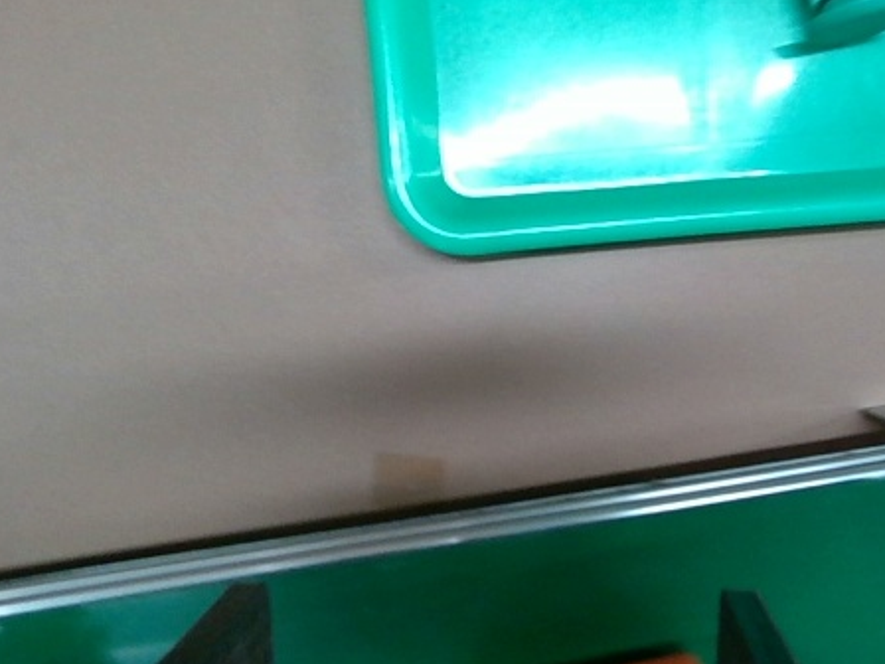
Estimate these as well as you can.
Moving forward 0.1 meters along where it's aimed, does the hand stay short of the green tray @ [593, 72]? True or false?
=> true
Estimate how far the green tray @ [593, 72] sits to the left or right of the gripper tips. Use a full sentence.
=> The lateral offset of the green tray @ [593, 72] from the gripper fingertips is 0.028 meters to the right.
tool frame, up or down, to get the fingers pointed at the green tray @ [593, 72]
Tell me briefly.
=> Shift up.
